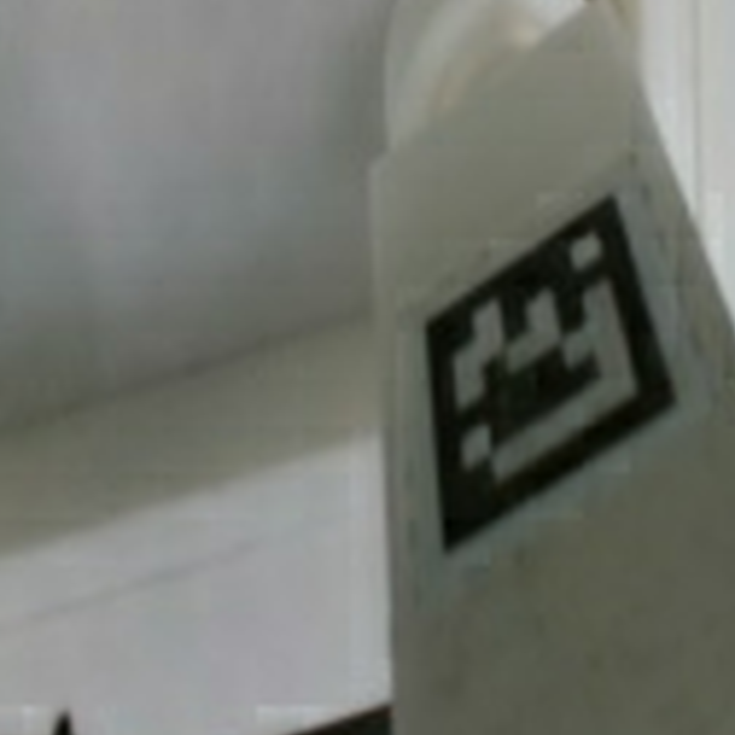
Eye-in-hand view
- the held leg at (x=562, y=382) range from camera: 83 millimetres.
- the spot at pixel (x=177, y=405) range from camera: 157 millimetres.
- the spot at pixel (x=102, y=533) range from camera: 143 millimetres.
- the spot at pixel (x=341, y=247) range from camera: 159 millimetres.
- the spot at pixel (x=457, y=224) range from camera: 103 millimetres.
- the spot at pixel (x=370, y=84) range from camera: 153 millimetres.
